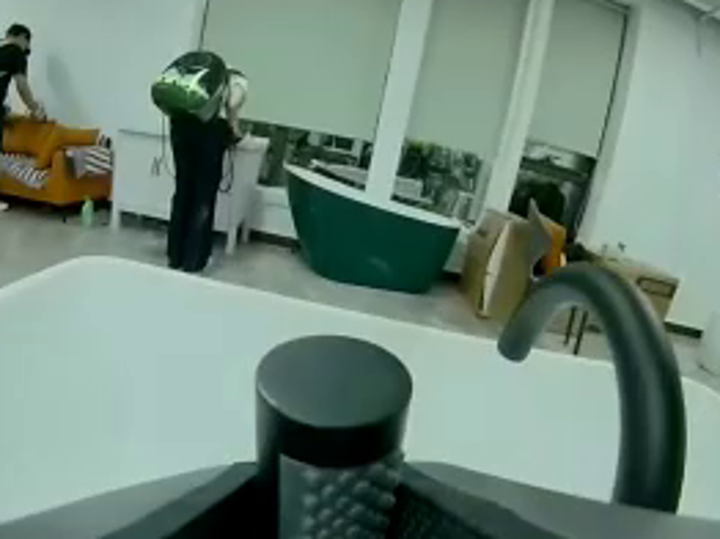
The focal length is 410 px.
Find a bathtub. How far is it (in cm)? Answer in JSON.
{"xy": [94, 378], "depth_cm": 77.5}
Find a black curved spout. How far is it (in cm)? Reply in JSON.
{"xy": [649, 386], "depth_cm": 11.5}
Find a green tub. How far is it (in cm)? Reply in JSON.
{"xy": [355, 240], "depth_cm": 247.5}
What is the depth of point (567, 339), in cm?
229.9
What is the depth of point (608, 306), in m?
0.148
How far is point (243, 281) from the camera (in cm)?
231.3
